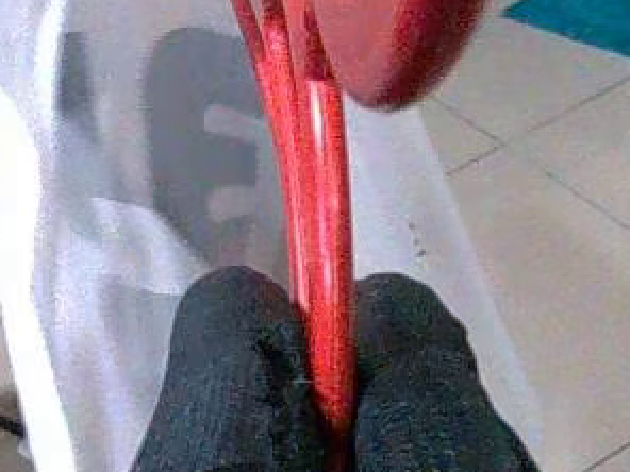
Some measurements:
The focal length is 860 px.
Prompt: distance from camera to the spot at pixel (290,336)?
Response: Roughly 0.076 meters

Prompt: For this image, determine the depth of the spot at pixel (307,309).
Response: Roughly 0.077 meters

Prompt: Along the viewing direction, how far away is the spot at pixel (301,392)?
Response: Roughly 0.070 meters

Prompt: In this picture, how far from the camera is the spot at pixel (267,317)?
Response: Roughly 0.078 meters

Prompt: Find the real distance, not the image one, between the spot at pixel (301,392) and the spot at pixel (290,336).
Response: Roughly 0.007 meters

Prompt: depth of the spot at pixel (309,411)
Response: Roughly 0.069 meters

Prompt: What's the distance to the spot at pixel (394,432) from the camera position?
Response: Roughly 0.067 meters

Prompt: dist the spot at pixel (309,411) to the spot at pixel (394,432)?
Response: Roughly 0.007 meters

